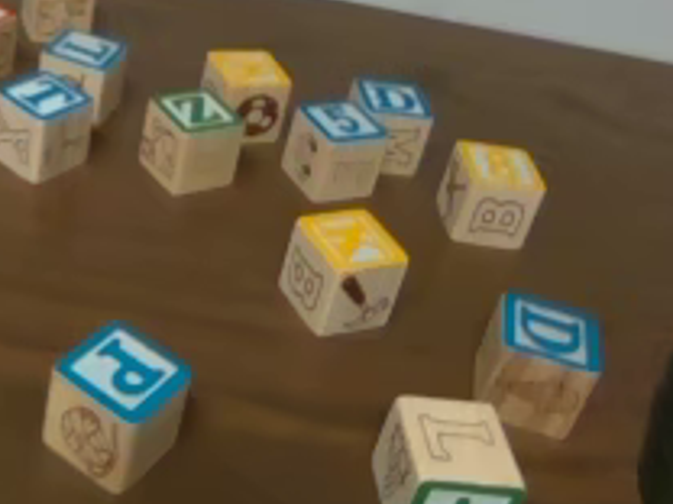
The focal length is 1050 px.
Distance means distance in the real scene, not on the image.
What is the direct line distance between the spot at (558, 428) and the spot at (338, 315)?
Straight line: 3.1 in.
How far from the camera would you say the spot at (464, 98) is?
That's 21.8 in.
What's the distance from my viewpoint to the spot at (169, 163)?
Its depth is about 16.4 in.
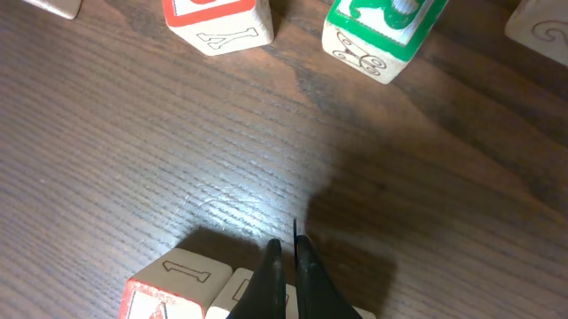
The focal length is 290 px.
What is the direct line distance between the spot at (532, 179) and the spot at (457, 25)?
Straight line: 2.4 in.
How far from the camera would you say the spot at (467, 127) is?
That's 4.2 in.
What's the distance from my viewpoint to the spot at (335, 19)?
Its depth is about 3.2 in.
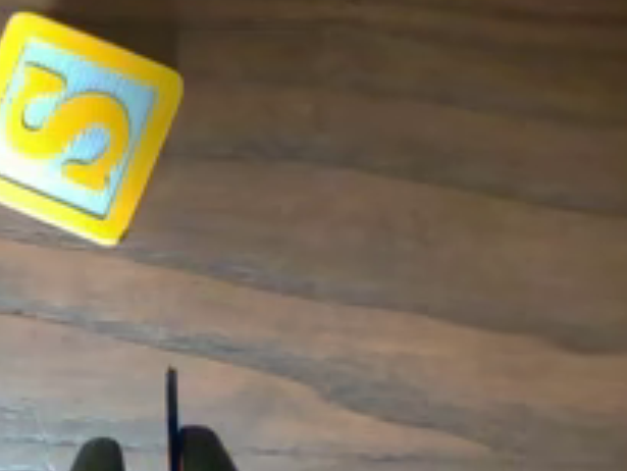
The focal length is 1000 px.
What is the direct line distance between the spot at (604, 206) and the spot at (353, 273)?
Straight line: 1.9 in.
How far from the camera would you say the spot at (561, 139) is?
That's 7.8 in.
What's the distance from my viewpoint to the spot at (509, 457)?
Its depth is about 7.8 in.
